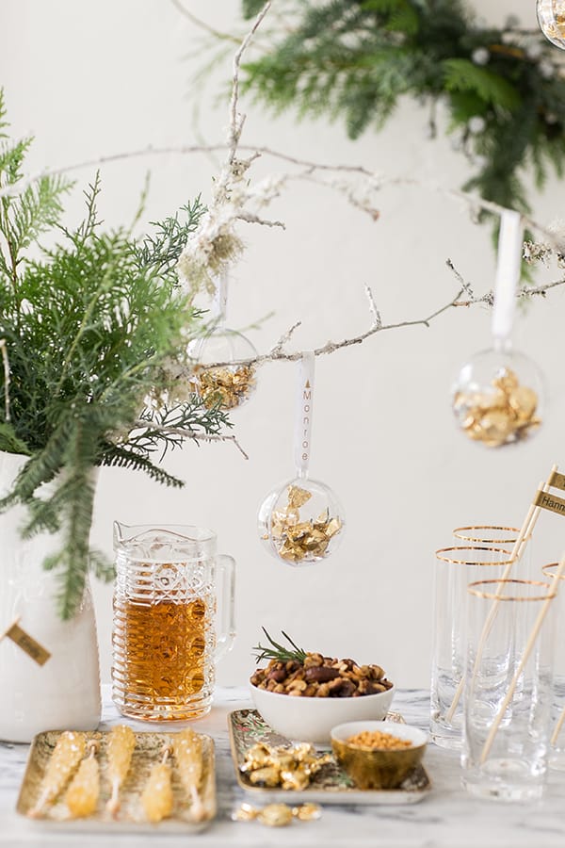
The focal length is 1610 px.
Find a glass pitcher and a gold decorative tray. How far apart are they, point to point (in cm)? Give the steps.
Glass pitcher: at (169, 619), depth: about 136.8 cm
Gold decorative tray: at (324, 779), depth: about 123.3 cm
Difference in the image plane: about 16.7 cm
Depth difference = 136.8 - 123.3 = 13.5 cm
Distance = sqrt(difference in the image plane^2 + depth difference^2) = sqrt(16.7^2 + 13.5^2) = 21.5 cm
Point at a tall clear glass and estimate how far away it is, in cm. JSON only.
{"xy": [508, 689], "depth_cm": 123.8}
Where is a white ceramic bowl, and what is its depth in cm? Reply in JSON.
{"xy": [316, 712], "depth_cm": 128.7}
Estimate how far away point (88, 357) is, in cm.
132.3
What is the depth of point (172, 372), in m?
1.31
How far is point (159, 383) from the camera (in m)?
1.31
